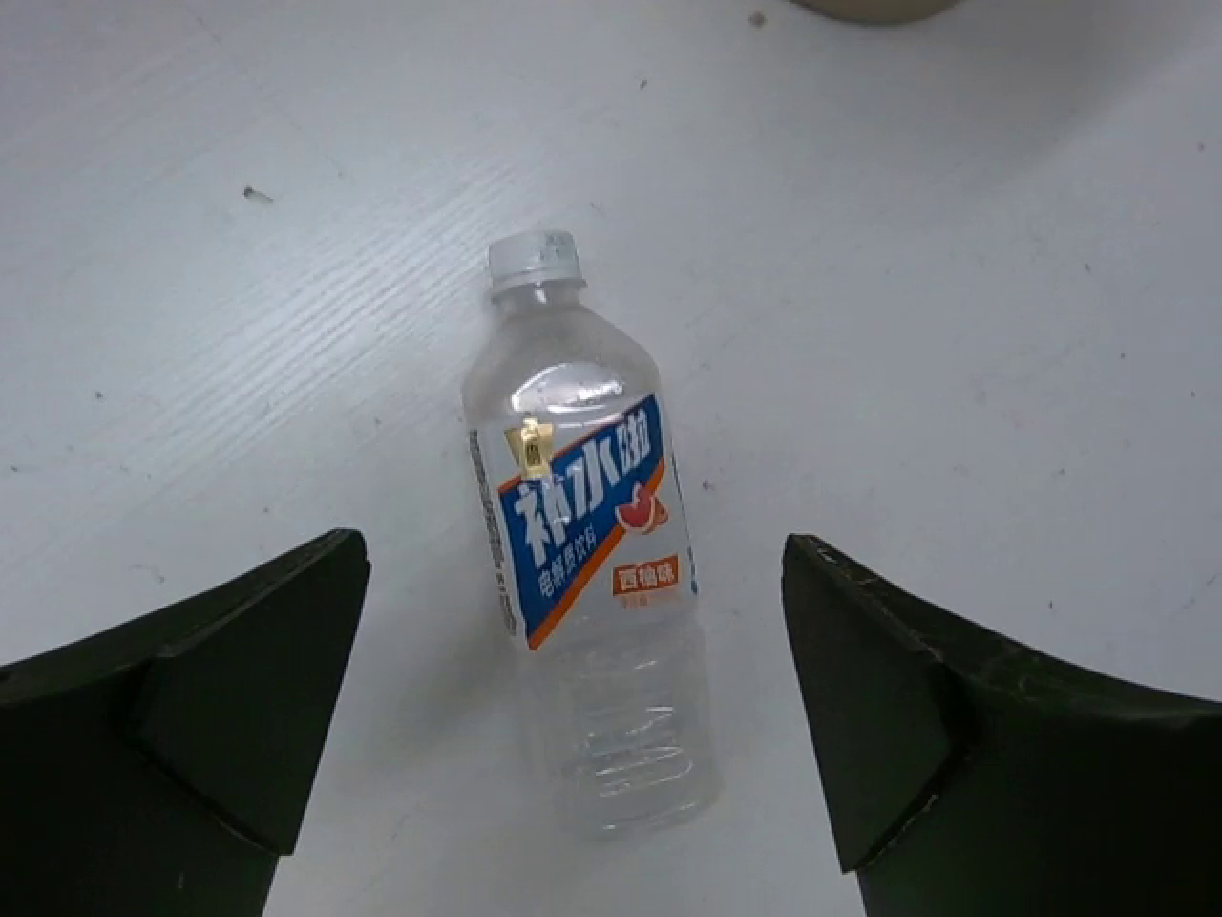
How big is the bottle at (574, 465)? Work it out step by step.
Physical size ≈ 22.7 cm
Opposite edges: (531, 233), (641, 825)
Size in the image = √((641 - 531)² + (825 - 233)²) = 602 px
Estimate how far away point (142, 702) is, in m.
0.080
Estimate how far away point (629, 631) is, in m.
0.236
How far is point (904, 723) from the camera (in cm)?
8.8
